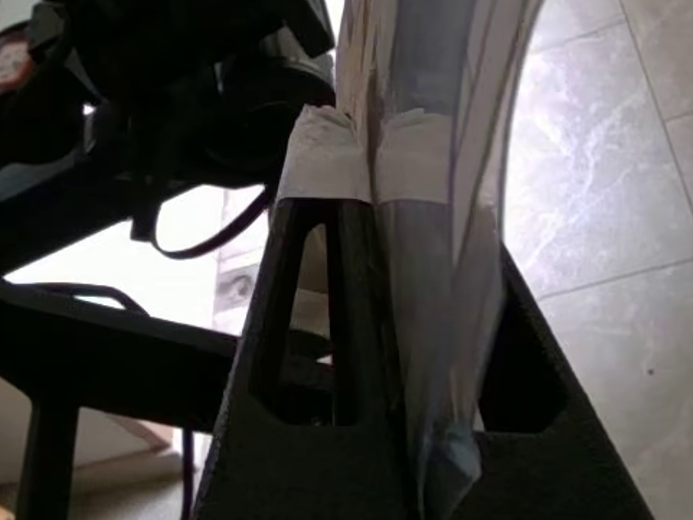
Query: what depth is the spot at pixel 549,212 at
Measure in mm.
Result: 1746 mm
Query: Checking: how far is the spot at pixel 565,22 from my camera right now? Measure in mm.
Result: 1996 mm
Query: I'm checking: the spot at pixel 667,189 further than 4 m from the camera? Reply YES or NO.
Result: NO
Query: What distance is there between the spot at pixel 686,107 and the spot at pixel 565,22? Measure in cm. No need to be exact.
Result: 38 cm
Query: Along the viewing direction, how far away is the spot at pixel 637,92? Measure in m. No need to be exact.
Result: 1.80 m
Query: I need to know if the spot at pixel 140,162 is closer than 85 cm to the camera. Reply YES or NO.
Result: YES
